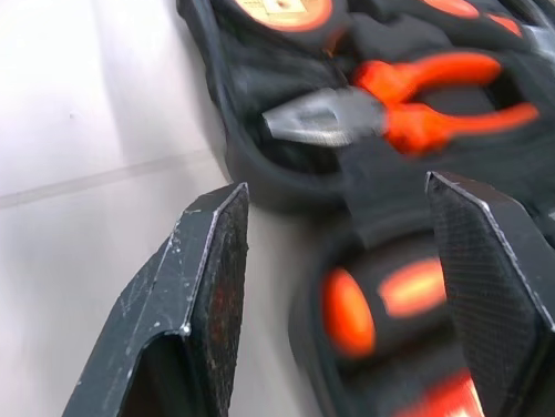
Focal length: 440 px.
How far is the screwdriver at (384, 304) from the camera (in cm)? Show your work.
Actual size ≈ 2.6 cm
Edge pixels: (375, 263), (395, 348)
Size in the image = sqrt((395 - 375)^2 + (348 - 263)^2) = 87 px
Depth = focal length * actual size / size in the image = 440 * 2.6 / 87 = 13.1 cm
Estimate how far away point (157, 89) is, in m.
0.183
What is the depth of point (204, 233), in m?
0.072
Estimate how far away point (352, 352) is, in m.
0.129
